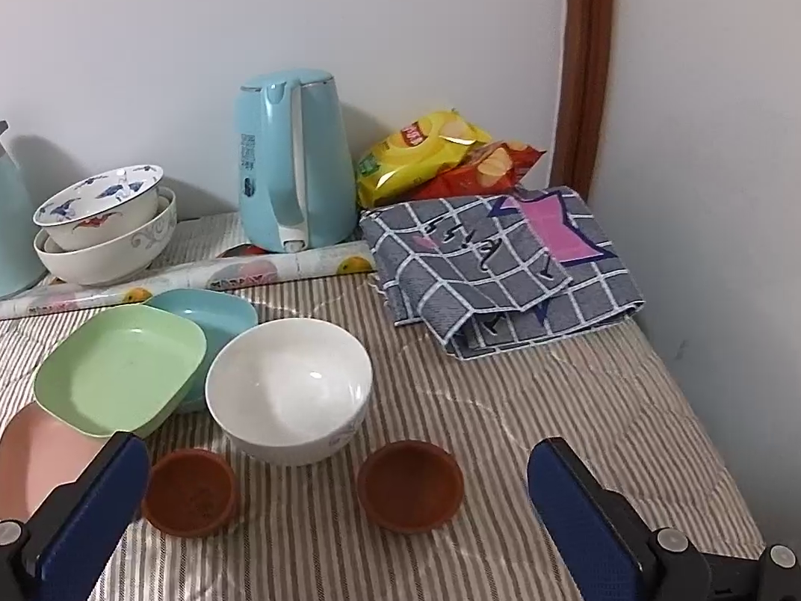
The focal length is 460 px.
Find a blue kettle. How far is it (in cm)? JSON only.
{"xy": [293, 151], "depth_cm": 42.0}
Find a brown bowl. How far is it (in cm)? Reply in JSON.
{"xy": [409, 485], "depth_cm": 30.6}
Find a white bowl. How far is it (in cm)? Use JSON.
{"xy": [289, 387], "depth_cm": 37.4}
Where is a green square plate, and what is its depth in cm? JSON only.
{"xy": [127, 367], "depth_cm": 37.8}
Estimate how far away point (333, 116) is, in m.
0.480
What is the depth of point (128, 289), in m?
0.489
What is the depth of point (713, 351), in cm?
41.7
